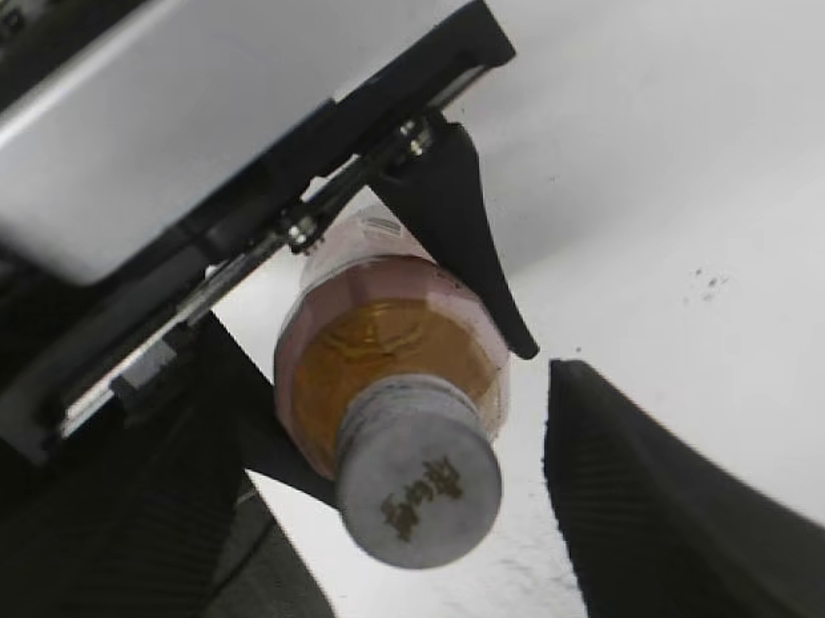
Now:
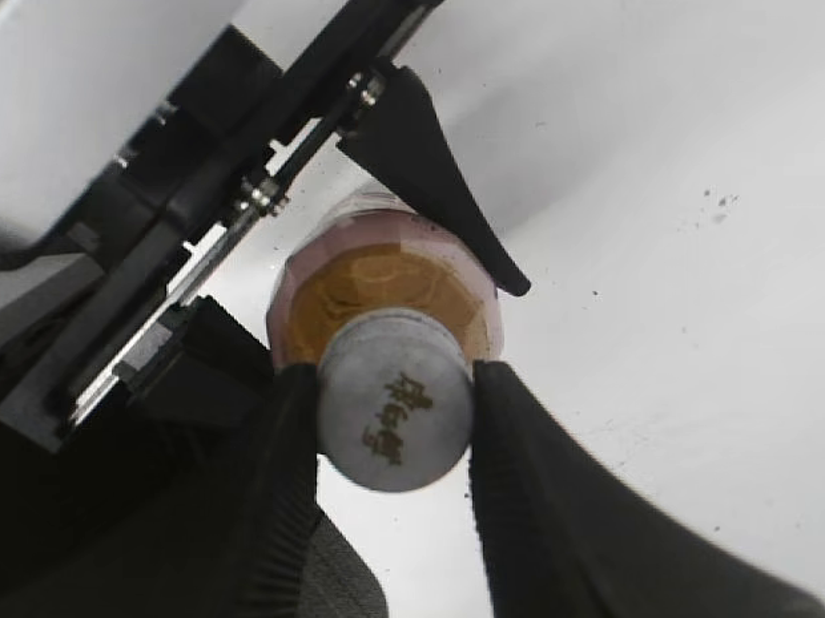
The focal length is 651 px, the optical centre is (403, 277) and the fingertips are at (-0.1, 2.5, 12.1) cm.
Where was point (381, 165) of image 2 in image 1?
[416, 217]
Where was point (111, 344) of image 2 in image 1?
[110, 357]
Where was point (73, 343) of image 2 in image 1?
[73, 354]
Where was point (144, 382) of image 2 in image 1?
[142, 403]
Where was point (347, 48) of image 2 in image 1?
[406, 96]
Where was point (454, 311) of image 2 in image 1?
[473, 376]
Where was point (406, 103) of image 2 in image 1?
[455, 162]
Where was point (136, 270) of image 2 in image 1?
[155, 289]
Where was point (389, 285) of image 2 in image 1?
[410, 341]
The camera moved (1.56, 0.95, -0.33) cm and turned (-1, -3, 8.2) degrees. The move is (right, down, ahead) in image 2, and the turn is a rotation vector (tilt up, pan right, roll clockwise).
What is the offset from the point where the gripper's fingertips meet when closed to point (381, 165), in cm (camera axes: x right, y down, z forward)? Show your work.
In image 1: (416, 217)
Lens distortion: small
Without the rotation = (416, 217) rotated by (1, 3, -8.2) degrees = (441, 202)
Disparity in x = 441 - 381 = 60 px
Pixels from centre = 441 - 403 = 38 px
Depth = (focal length * move right - pixels from centre * move ahead) / disparity = (651 * 1.56 - 38 * (-0.33)) / 60 = (1015.56 - (-12.54)) / 60 = 1028.1 / 60 = 17.1 cm
Right of the camera = (x - centre x) * depth / focal length = (381 - 403) * 17.1 / 651 = -0.6 cm
Down from the camera = (y - centre y) * depth / focal length = (165 - 277) * 17.1 / 651 = -2.9 cm
From the fingertips = (right, down, depth) - fingertips = (-0.6, -2.9, 17.1) - (-0.1, 2.5, 12.1) = (-0.5, -5.4, 5.0) cm
Between the fingers? no
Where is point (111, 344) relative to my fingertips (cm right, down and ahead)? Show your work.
In image 1: (110, 357)
Lens distortion: small
Without the rotation = (110, 357) rotated by (1, 3, -8.2) degrees = (164, 382)
Disparity in x = 164 - 111 = 53 px
Pixels from centre = 164 - 403 = -239 px
Depth = (focal length * move right - pixels from centre * move ahead) / disparity = (651 * 1.56 - (-239) * (-0.33)) / 53 = (1015.56 - 78.87) / 53 = 936.69 / 53 = 17.7 cm
Right of the camera = (x - centre x) * depth / focal length = (111 - 403) * 17.7 / 651 = -7.9 cm
Down from the camera = (y - centre y) * depth / focal length = (344 - 277) * 17.7 / 651 = 1.8 cm
From the fingertips = (right, down, depth) - fingertips = (-7.9, 1.8, 17.7) - (-0.1, 2.5, 12.1) = (-7.8, -0.7, 5.6) cm
Between the fingers? no
